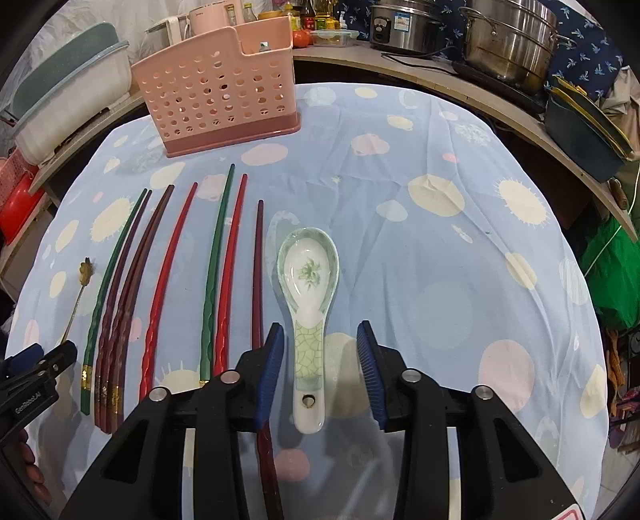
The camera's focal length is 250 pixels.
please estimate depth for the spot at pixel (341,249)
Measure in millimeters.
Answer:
~163 mm
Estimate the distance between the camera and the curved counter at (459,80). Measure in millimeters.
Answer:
~424 mm
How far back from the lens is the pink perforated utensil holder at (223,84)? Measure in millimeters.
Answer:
~194 mm
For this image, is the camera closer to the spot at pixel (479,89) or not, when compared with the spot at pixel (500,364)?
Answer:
no
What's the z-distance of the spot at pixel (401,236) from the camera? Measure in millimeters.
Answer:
~164 mm
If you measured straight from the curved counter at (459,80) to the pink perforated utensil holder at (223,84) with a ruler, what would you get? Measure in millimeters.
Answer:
~588 mm
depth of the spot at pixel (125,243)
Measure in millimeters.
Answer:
~180 mm
